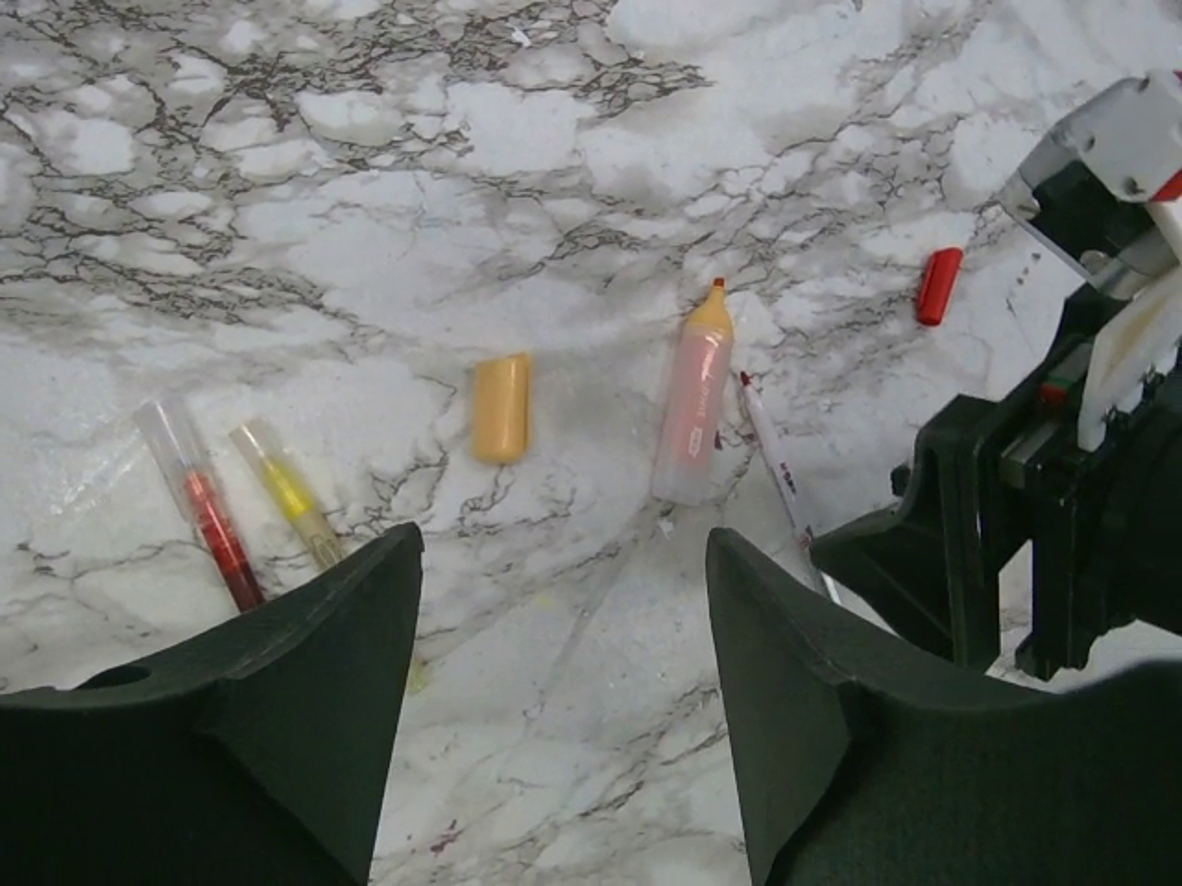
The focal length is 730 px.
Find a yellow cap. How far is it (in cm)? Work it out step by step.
Pixel: (503, 429)
Opposite edges: (502, 359), (502, 462)
Size in pixels = 462 - 359 = 103 px
Real size ~ 4.0 cm
Distance from the camera = focal length * real size / size in pixels = 730 * 4.0 / 103 = 28.3 cm
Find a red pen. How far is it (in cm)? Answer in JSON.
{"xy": [170, 434], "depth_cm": 26.2}
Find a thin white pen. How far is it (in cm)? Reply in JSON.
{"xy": [769, 442], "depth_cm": 33.4}
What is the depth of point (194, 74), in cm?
27.4
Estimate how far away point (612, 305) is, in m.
0.319
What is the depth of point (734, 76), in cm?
34.7
